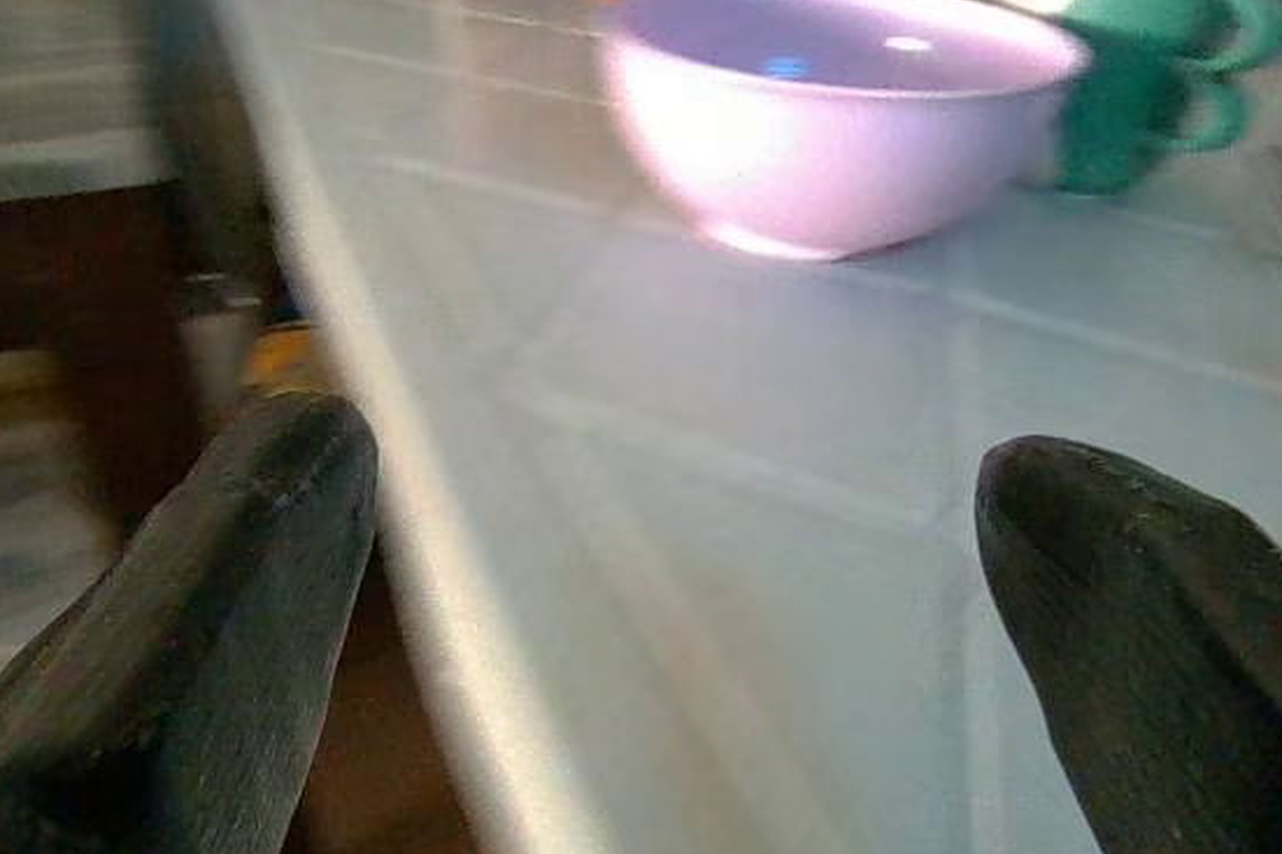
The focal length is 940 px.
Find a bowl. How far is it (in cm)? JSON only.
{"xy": [822, 119], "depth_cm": 24.3}
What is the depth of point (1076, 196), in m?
0.36
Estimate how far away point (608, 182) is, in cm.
34.7
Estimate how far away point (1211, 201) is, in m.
0.37
